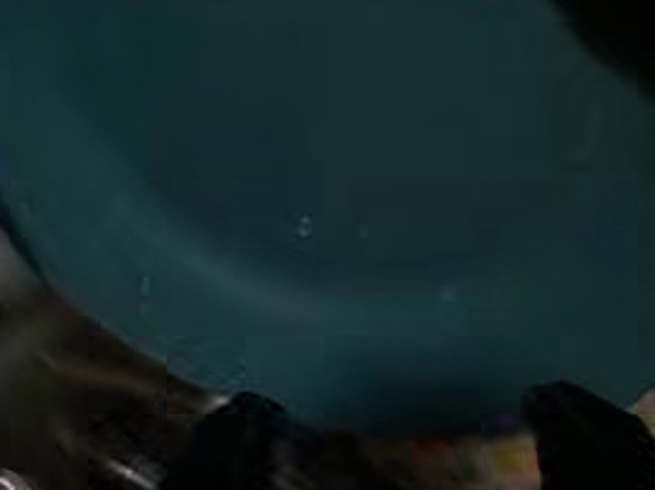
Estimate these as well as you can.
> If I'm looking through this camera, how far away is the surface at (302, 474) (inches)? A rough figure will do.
16 inches
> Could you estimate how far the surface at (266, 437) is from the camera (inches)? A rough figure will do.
4 inches
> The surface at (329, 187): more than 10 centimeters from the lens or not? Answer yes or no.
Yes
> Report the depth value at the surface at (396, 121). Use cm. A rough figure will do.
21 centimeters
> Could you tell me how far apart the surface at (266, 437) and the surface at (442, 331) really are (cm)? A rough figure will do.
13 centimeters
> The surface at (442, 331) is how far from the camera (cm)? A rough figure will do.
22 centimeters
